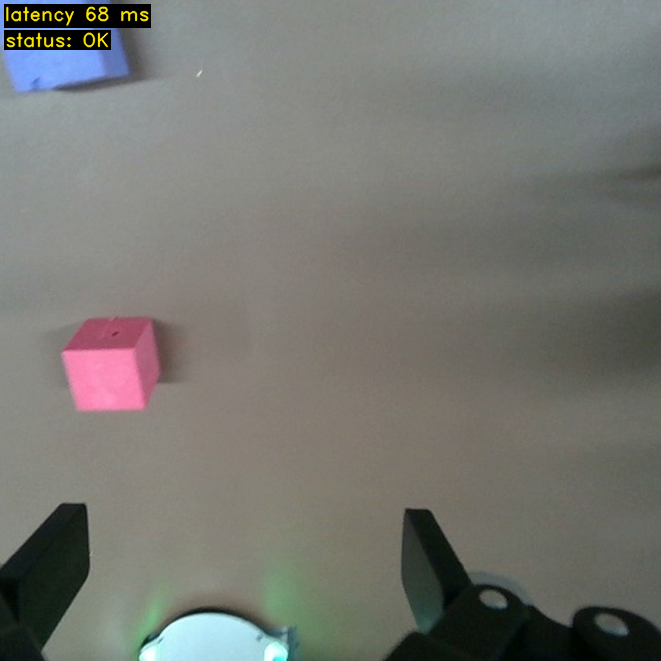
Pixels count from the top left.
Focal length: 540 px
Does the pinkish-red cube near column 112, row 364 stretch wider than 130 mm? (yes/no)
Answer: no
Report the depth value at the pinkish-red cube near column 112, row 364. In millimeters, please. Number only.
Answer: 438
